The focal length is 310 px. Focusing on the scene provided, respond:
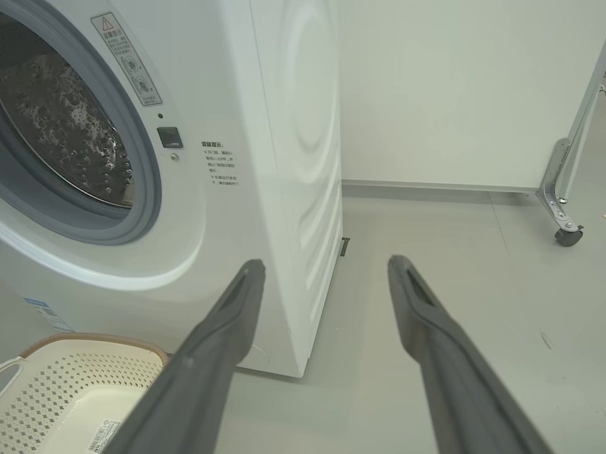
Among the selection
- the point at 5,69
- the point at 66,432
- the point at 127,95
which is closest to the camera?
the point at 127,95

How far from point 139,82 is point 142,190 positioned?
0.132 metres

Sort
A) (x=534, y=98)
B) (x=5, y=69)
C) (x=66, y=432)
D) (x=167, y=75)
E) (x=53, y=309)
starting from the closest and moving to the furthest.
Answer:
(x=167, y=75) < (x=5, y=69) < (x=66, y=432) < (x=53, y=309) < (x=534, y=98)

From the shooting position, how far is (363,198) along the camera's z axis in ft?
3.411

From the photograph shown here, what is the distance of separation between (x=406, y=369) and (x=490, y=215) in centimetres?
58.5

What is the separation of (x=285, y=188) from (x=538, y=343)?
23.35 inches

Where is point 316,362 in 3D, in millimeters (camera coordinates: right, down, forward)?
(27, 265, 606)

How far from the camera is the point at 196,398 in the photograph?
65 mm

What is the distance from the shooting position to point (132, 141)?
0.338 metres

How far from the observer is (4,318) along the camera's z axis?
2.685 ft

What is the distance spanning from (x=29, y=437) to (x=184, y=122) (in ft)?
2.022

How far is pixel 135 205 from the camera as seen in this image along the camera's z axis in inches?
15.83

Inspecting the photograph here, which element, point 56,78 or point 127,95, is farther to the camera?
point 56,78

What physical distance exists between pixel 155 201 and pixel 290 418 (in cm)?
41.8

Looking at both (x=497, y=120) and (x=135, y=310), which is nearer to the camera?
(x=135, y=310)

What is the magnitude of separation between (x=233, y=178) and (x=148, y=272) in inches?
10.61

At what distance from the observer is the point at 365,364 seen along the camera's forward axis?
1.940 feet

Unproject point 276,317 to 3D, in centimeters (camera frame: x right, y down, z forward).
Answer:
(-3.7, 12.9, 44.7)

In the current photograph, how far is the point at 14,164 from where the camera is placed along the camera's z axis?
1.559ft

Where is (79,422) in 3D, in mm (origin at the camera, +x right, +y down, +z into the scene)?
(-398, 350, 569)

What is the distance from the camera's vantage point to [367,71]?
0.788 metres

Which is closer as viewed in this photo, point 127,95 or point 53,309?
point 127,95

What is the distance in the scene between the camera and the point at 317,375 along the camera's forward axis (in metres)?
0.587
